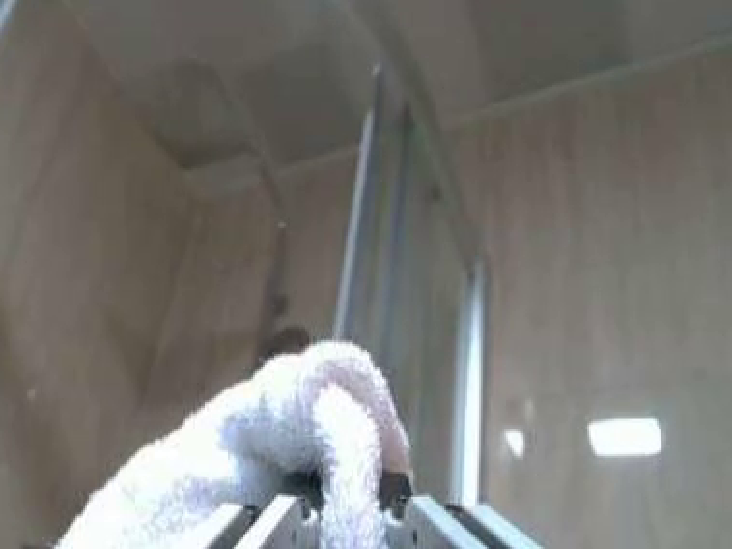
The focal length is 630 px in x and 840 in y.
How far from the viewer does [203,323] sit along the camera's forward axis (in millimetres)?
1520

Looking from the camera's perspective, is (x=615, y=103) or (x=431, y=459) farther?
(x=615, y=103)

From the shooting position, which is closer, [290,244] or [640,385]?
[640,385]

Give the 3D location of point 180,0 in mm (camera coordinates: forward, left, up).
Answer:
(1352, 408, 451)

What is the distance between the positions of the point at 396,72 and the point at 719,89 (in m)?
0.68

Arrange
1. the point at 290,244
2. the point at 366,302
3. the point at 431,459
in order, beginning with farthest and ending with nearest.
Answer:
the point at 290,244
the point at 431,459
the point at 366,302

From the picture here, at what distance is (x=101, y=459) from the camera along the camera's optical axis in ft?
4.43

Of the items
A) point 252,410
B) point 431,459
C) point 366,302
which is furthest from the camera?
point 431,459

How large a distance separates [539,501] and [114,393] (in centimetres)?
94.0

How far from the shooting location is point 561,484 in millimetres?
1037

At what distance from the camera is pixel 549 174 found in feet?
4.30

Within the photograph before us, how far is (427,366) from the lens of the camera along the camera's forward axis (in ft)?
3.40

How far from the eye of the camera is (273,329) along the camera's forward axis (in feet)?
4.62

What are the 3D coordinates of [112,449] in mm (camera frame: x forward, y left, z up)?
(1383, 578, -299)

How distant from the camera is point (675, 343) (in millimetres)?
1064

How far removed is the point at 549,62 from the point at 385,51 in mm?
539

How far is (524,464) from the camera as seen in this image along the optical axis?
3.522ft

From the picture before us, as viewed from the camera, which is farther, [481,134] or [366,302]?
[481,134]

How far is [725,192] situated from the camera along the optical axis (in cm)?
114.3

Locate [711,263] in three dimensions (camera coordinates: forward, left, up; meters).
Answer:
(1.097, -0.575, 0.013)

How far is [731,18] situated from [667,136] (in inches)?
7.93

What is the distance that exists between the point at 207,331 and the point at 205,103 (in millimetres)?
462

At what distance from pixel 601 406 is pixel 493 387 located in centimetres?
18.3
